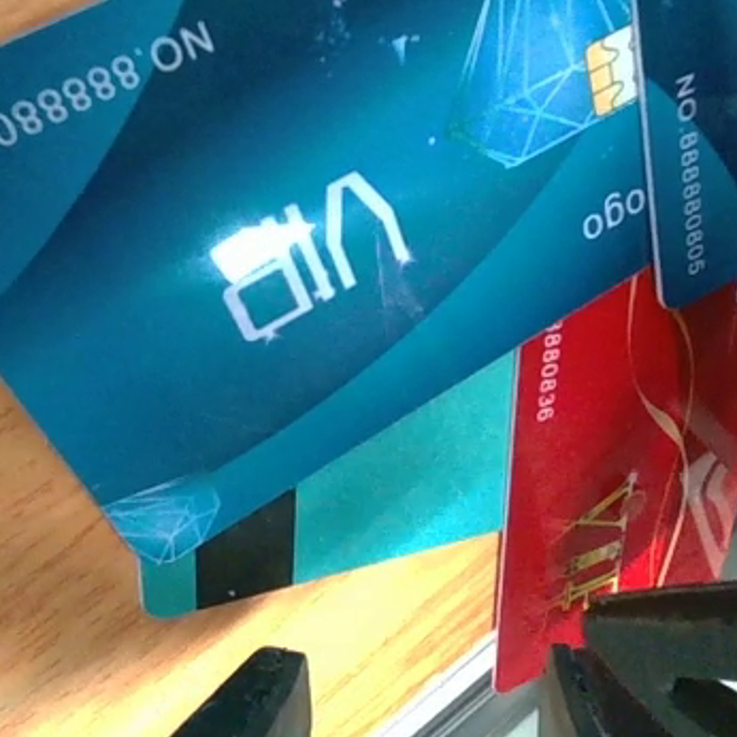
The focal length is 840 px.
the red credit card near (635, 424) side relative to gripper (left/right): Right.
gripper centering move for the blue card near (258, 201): 1.6cm left; 5.4cm up.
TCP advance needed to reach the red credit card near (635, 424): 4.1cm.
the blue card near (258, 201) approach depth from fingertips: 0.9cm.
